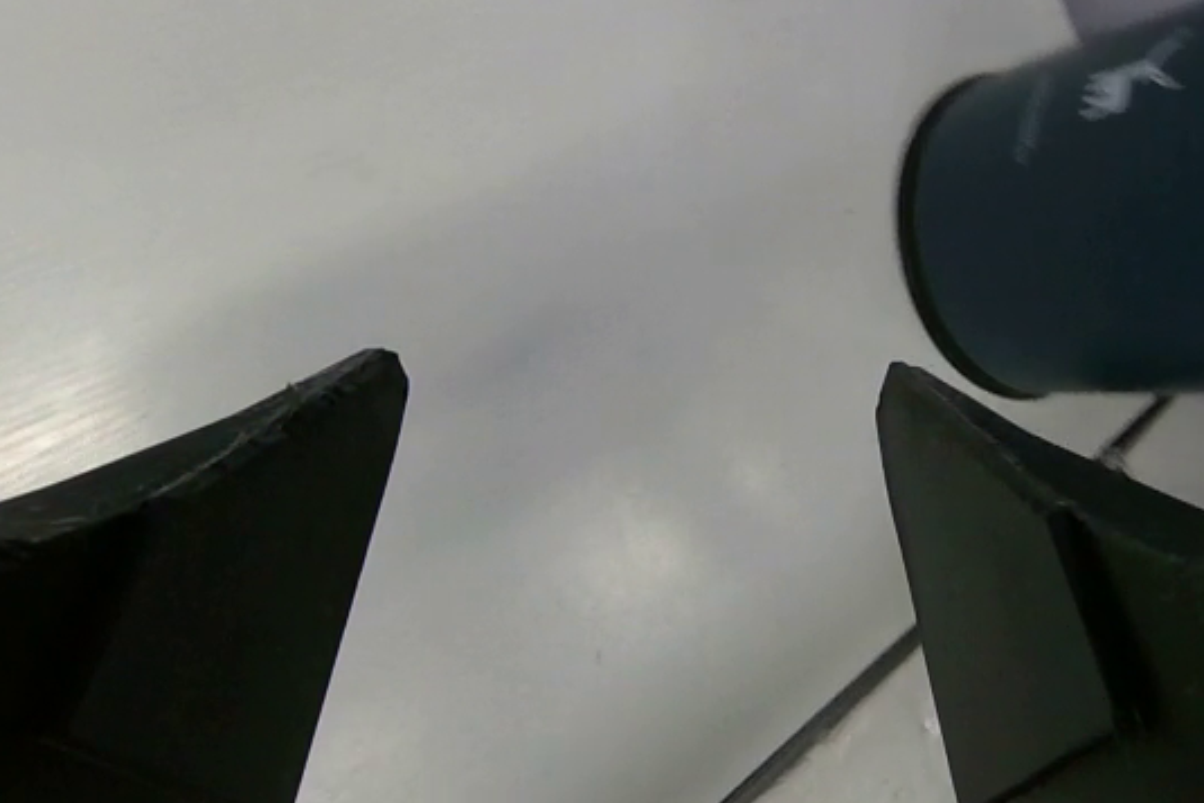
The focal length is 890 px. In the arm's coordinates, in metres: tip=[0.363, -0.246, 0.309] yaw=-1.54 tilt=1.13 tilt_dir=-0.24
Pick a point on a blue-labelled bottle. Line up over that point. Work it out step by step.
Blue-labelled bottle: pixel (1151, 208)
Where the gripper would land: (349, 408)
Error right in the image ≈ 0.336 m
Error up in the image ≈ 0.099 m
Image right, in the arm's axes = (cos(yaw), sin(yaw)) = (cos(-1.54), sin(-1.54)) = (0.031, -1.000)
Image up, in the arm's axes = (-sin(yaw), cos(yaw)) = (1.000, 0.031)
Move = error right · image right + error up · image up = 0.336 · (0.031, -1.000) + 0.099 · (1.000, 0.031) = (0.109, -0.333) m
Target = tip + move = (0.363, -0.246) + (0.109, -0.333) = (0.472, -0.579) m
Length of the move = √(0.109² + (-0.333)²) = 0.350 m
Lined up to begin with (within 0.02 m)? 0.350 ≥ 0.02, so no
